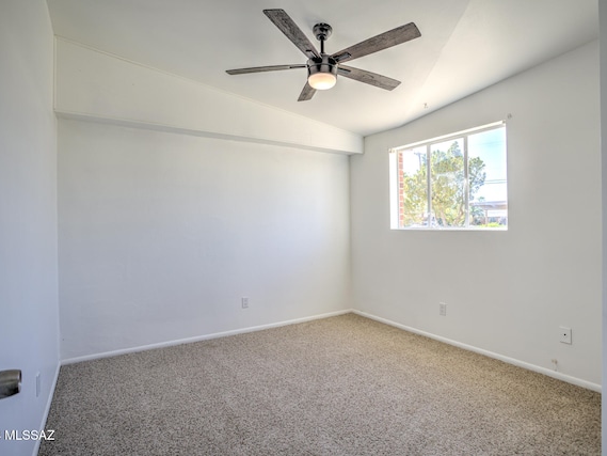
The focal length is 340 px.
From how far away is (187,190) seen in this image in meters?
3.68

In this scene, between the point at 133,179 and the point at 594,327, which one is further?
the point at 133,179

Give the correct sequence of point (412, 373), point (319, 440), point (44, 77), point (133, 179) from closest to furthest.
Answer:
point (319, 440) → point (44, 77) → point (412, 373) → point (133, 179)

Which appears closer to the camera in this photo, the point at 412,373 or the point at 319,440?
the point at 319,440

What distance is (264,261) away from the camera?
4.17 meters

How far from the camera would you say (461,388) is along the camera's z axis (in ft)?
8.39

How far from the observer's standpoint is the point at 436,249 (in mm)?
3632

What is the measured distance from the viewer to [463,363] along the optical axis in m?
3.01

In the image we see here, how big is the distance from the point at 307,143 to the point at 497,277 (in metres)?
2.53

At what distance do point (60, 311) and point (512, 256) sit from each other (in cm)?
408

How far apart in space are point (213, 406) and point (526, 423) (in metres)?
2.02

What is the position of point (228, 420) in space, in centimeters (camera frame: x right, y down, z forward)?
(-48, 124, 217)

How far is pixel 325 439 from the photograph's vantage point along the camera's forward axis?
1962mm

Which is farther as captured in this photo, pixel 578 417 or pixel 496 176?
pixel 496 176

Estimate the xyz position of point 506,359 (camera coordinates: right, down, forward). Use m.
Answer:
(1.81, 1.17, 3.01)

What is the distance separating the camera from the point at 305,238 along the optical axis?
4500 mm

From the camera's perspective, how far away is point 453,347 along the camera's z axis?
11.2ft

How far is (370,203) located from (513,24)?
2573 mm

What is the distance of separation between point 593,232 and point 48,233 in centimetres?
402

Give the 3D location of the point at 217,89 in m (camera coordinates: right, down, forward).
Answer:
(-0.91, -1.45, 3.52)

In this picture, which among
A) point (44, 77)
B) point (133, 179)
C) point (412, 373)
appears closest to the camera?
point (44, 77)

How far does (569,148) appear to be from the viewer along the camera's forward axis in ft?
8.41

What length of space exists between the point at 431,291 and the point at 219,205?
101 inches
